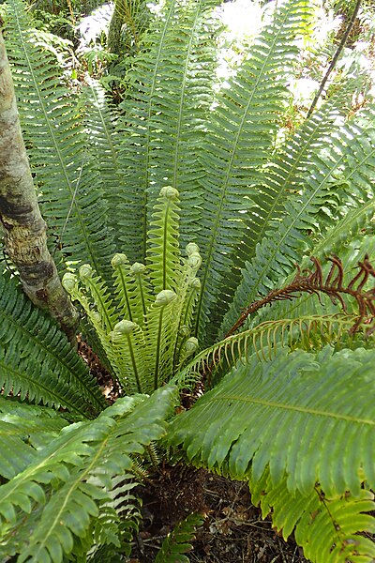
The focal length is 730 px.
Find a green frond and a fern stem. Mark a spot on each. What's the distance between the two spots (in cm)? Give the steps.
Green frond: pixel (271, 342), depth ~ 142.6 cm
Fern stem: pixel (157, 349), depth ~ 147.8 cm
Difference in the image plane ~ 22.5 cm
Depth difference = 147.8 - 142.6 = 5.2 cm
Straight-line distance = sqrt(difference in the image plane**2 + depth difference**2) = sqrt(22.5**2 + 5.2**2) = 23.1 cm
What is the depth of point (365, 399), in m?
1.08
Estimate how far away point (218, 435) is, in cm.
119.5
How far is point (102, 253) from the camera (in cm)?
173.7
